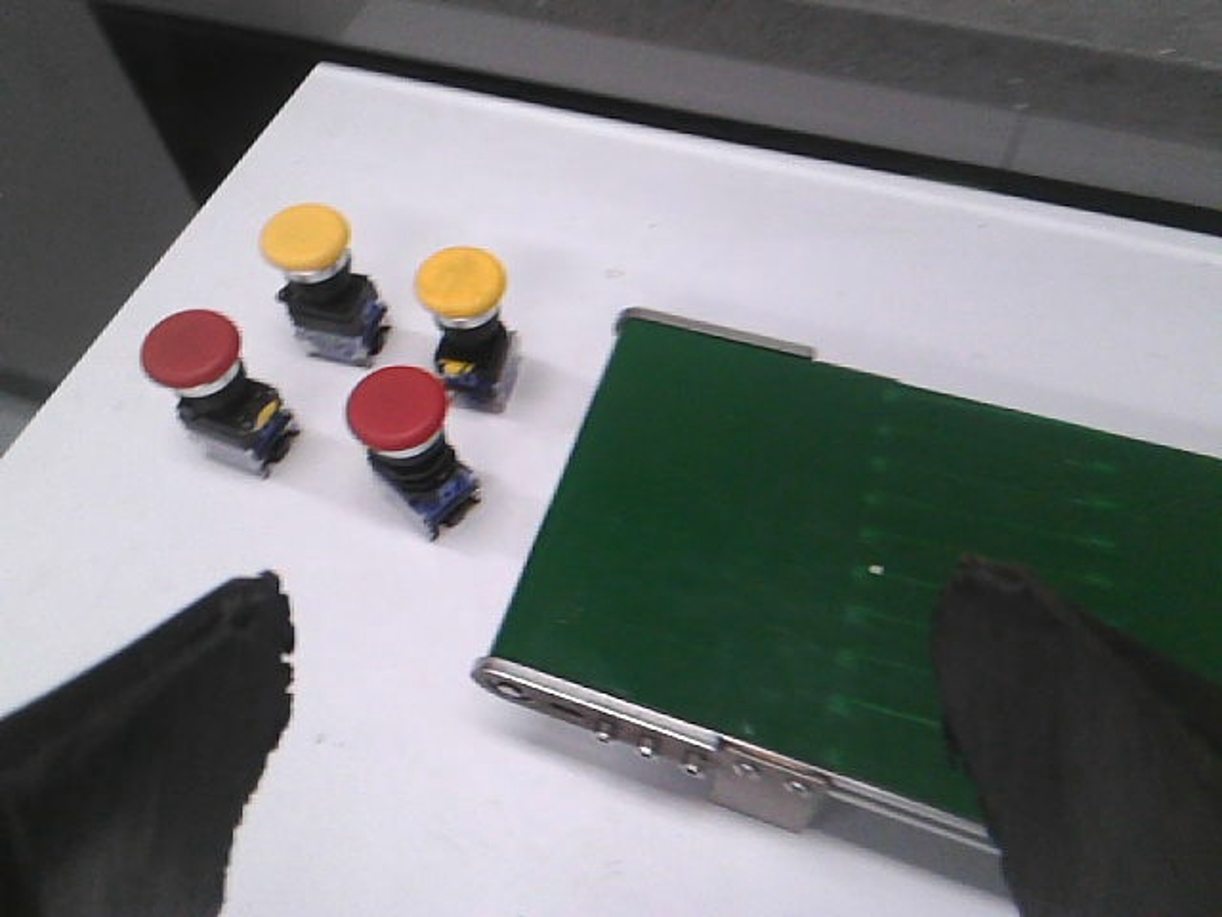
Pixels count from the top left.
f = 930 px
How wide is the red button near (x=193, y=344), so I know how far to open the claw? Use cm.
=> 3.7 cm
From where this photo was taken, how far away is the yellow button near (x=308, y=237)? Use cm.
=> 39.8 cm
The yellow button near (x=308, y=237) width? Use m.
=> 0.038 m
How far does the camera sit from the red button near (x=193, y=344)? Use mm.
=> 368 mm
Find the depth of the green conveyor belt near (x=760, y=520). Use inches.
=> 12.8 in
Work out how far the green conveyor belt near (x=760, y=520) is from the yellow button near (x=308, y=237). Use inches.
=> 8.8 in
